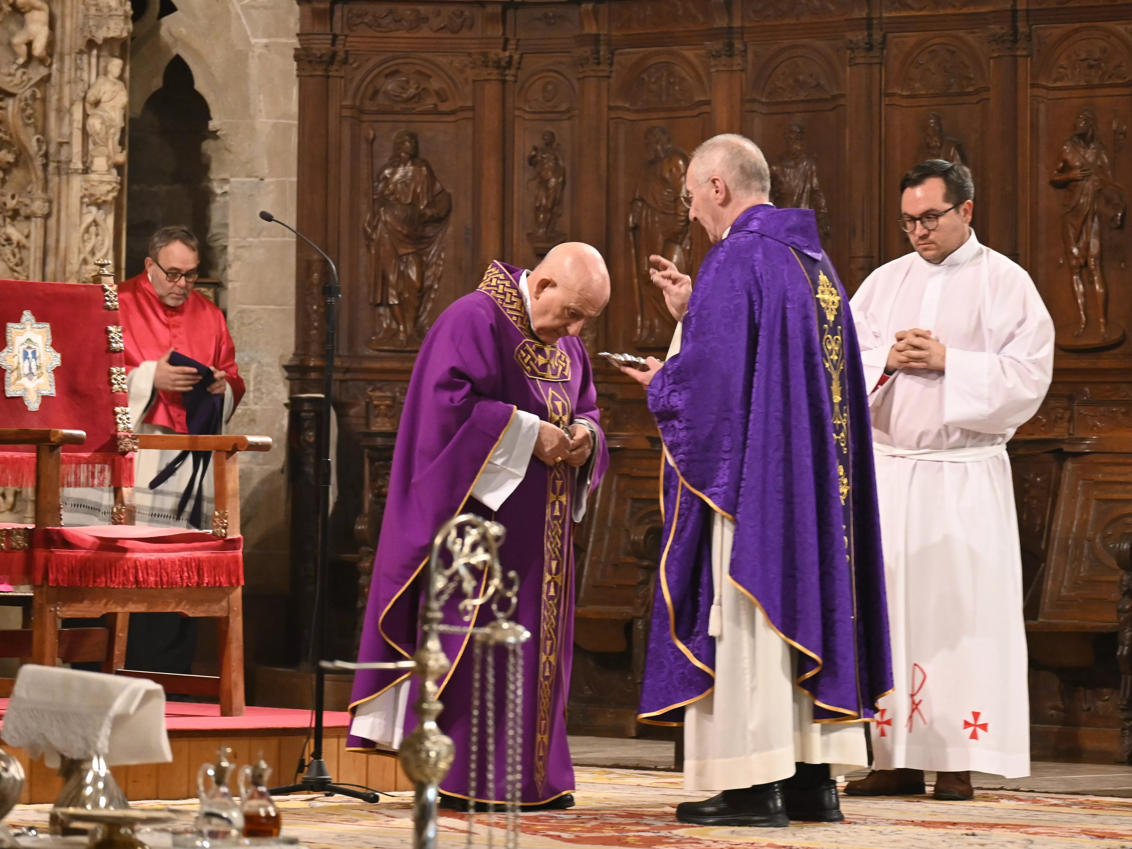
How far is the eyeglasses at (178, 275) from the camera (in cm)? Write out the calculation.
Edges: (165, 276), (198, 277)
Real span ≈ 10.9 cm
Span in the image = √((198 − 165)² + (277 − 276)²) = 33 px
Focal length ≈ 5360 px
Depth = focal length × real span ÷ span in the image = 5360 × 10.9 ÷ 33 = 1770.4 cm
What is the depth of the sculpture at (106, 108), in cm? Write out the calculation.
Edges: (109, 58), (108, 174)
Real span ≈ 38.4 cm
Span in the image = √((109 − 108)² + (174 − 58)²) = 116 px
Depth = focal length × real span ÷ span in the image = 5360 × 38.4 ÷ 116 = 1774.3 cm
